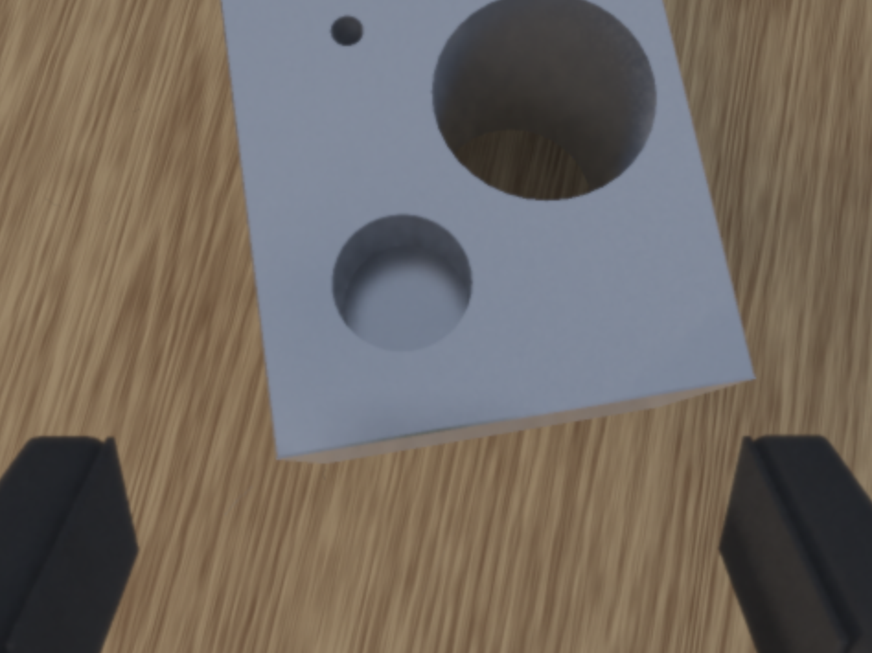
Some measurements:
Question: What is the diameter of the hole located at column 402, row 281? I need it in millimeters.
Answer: 25

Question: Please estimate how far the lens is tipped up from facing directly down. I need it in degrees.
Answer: 9

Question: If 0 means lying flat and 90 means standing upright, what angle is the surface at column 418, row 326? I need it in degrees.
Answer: 0

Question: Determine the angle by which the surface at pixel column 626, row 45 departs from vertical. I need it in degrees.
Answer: 0

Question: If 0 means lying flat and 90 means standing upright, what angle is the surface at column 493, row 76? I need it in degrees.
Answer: 90

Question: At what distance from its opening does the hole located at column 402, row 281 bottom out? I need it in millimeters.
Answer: 23

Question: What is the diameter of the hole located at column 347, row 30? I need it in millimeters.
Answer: 6

